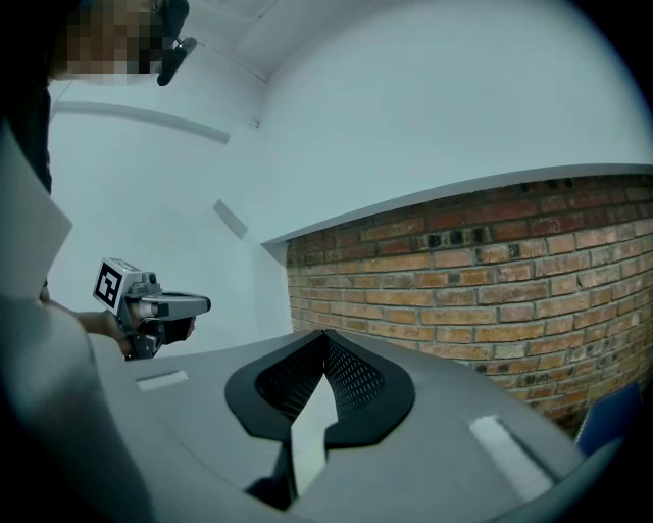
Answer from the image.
How much distance lies between the surface at <450, 271> and the surface at <221, 182>, point to point, in cm? Number only. 111.2
Find the depth of the surface at <244, 168>. (Unit: cm) Number only. 79.0
What's the difference between how far the surface at <417, 217> is and how far the surface at <450, 271> is from the camera, in cm? Number only. 6.1
